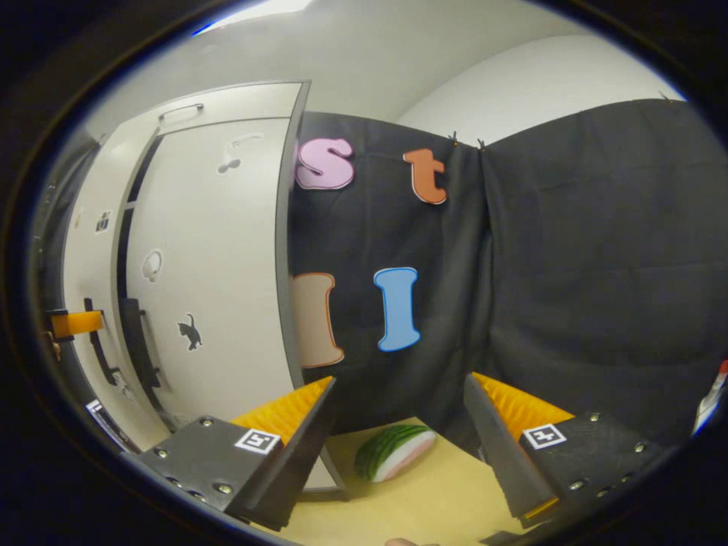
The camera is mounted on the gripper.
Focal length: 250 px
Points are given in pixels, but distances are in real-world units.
- Q: distance between the spot at pixel (482,207) and the spot at pixel (431,409)? Roughly is fine.
- 102 centimetres
- Give the 3D distance separating the spot at pixel (359,406) and the spot at pixel (425,371). Roughly is fine.
- 30 centimetres
- Where along the depth axis is the spot at pixel (359,406), counting from the camera? Roughly is fine.
- 80 centimetres
